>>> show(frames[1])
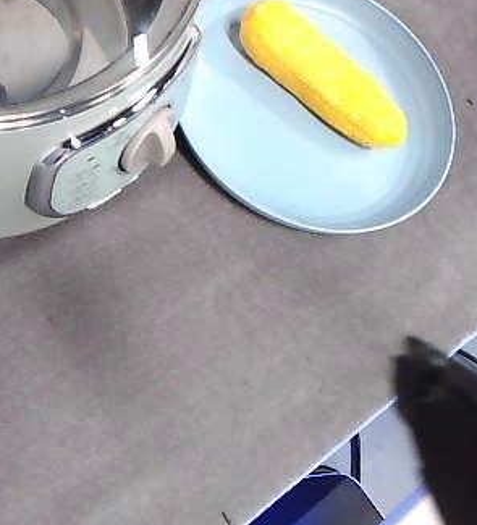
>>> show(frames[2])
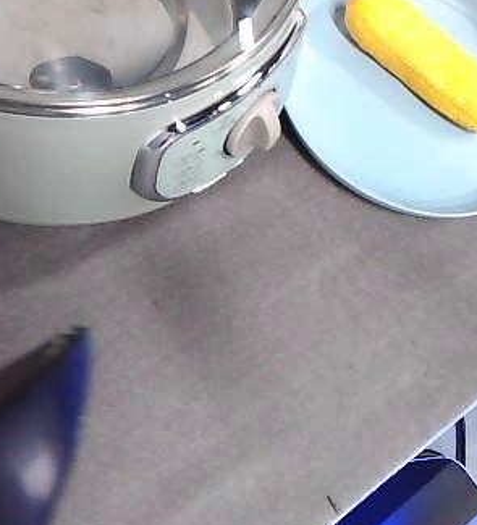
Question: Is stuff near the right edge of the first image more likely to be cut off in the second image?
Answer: Yes

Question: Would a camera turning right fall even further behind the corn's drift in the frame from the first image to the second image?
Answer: No

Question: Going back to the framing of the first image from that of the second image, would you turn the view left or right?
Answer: Right

